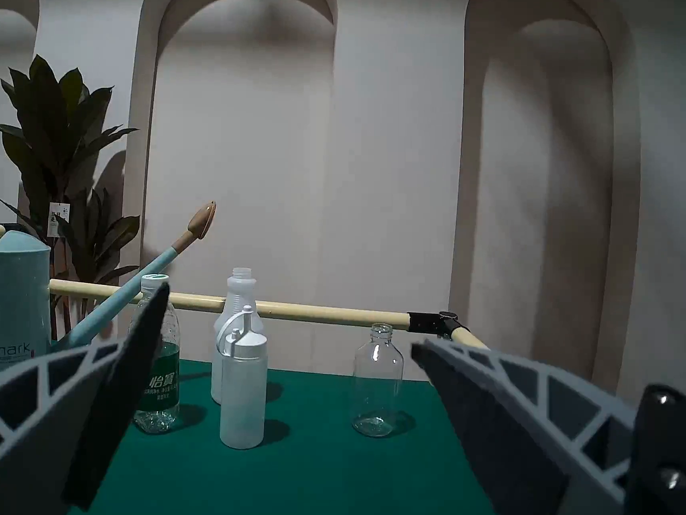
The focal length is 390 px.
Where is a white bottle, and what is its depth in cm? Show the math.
Location: (246, 362)
Endpoints: (240, 312), (245, 449)
Span in pixels = sqrt((245 - 240)^2 + (449 - 312)^2) = 137 px
Physical span ≈ 15.5 cm
Depth = focal length * physical span / span in pixels = 390 * 15.5 / 137 = 44.1 cm
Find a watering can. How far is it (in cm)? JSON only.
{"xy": [4, 274], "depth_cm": 41.8}
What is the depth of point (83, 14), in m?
1.50
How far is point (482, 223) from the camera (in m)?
1.62
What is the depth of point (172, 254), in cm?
55.9
